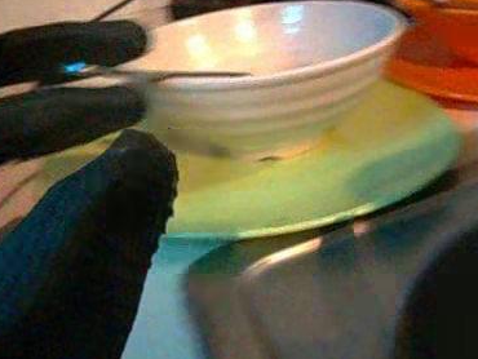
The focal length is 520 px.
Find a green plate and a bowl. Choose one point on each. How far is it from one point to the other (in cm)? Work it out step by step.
Green plate: pixel (397, 141), depth ≈ 29.1 cm
Bowl: pixel (319, 87), depth ≈ 23.8 cm
Gap in the image plane ≈ 5.2 cm
Depth gap = 29.1 - 23.8 = 5.3 cm
Straight-line distance = √(gap in the image plane² + depth gap²) = √(5.2² + 5.3²) = 7.4 cm
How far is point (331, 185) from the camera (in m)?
0.26
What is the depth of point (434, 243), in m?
0.23
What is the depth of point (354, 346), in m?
0.18
